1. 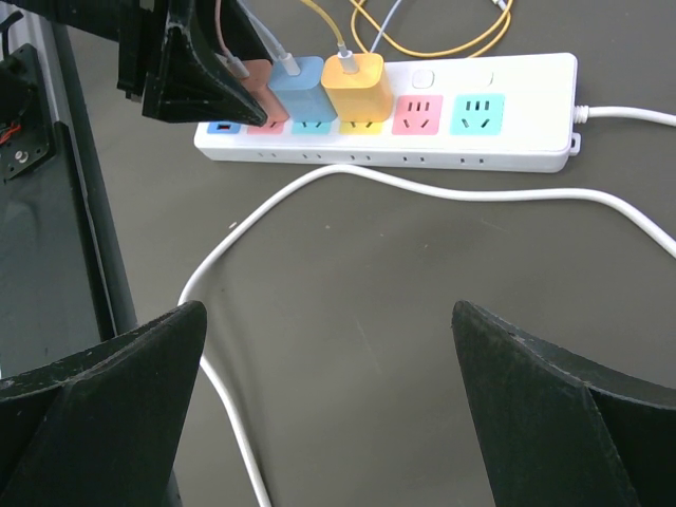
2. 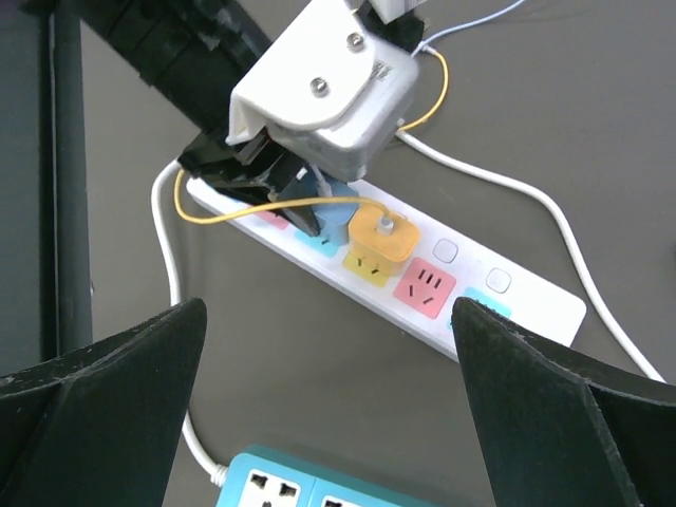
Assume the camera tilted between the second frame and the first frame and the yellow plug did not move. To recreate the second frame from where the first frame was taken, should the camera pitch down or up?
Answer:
up
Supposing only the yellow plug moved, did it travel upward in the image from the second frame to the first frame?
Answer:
yes
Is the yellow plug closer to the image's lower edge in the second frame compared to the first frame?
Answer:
yes
